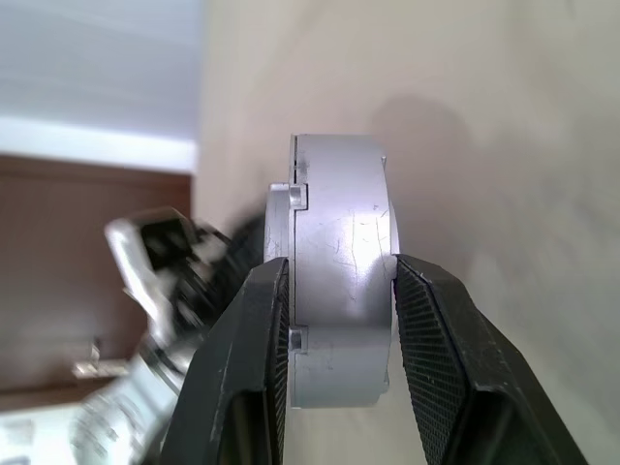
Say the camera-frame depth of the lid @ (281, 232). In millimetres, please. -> 107 mm
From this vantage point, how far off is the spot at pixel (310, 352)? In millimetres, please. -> 97 mm
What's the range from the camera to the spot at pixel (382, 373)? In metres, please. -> 0.101 m
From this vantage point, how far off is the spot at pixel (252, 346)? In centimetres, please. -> 6.5 cm
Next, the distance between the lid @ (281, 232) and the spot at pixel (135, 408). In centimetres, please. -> 21.6 cm
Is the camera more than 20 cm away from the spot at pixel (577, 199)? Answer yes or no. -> no
